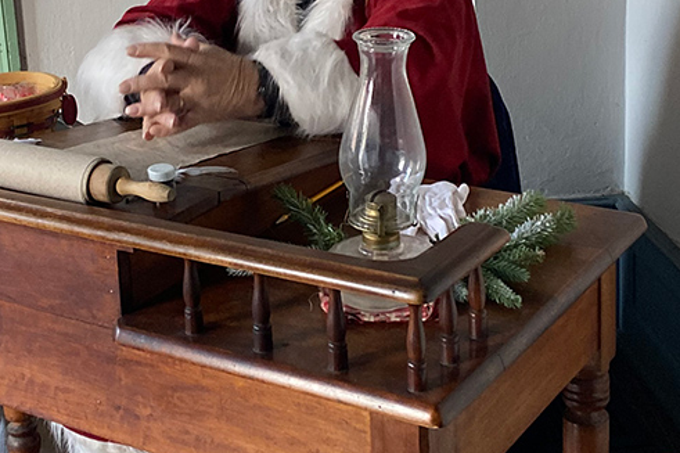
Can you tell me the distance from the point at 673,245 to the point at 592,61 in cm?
45

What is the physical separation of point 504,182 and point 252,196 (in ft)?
2.65

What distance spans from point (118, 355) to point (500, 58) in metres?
1.48

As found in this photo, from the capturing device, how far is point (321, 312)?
125cm

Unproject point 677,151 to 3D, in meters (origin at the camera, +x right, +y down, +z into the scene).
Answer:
(0.65, -0.14, 2.30)

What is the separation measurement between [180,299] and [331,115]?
0.49m

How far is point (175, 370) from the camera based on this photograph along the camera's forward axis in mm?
1229

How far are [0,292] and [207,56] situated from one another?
0.46 m

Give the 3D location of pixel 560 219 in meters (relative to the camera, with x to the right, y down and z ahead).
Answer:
(0.25, -0.01, 1.35)

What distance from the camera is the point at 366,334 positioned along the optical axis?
121cm

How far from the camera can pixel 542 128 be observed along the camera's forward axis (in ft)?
8.46

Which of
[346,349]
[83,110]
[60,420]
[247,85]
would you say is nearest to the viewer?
[346,349]

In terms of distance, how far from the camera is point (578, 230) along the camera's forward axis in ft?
4.65

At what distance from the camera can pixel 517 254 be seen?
4.17 ft

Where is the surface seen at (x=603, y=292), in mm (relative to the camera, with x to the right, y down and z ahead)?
(314, 79, 1434)

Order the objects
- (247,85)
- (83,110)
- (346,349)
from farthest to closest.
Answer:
(83,110) > (247,85) > (346,349)

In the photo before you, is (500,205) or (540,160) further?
(540,160)

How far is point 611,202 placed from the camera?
2.62m

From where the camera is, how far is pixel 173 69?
1.58m

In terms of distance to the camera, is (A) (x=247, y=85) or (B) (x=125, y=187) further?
(A) (x=247, y=85)

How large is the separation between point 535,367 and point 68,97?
3.45 feet

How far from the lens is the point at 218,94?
64.7 inches

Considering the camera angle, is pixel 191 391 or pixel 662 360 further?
pixel 662 360
